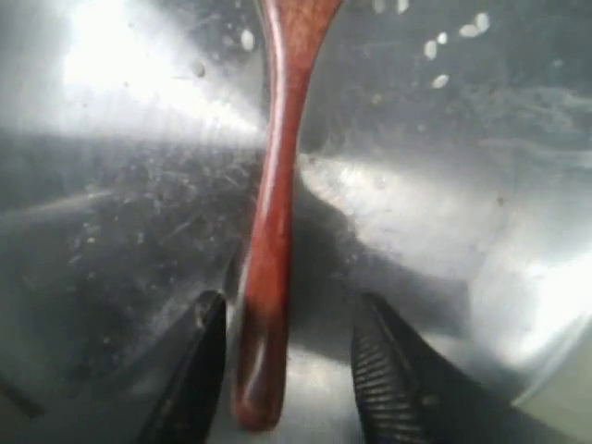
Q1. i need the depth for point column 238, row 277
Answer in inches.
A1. 5.2in

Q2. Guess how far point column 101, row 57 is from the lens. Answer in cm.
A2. 12.0cm

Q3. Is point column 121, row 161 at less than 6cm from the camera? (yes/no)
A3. no

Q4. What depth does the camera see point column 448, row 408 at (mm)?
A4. 69mm

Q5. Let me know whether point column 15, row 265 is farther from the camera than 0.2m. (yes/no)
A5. no

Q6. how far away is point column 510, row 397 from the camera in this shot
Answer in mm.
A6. 137mm

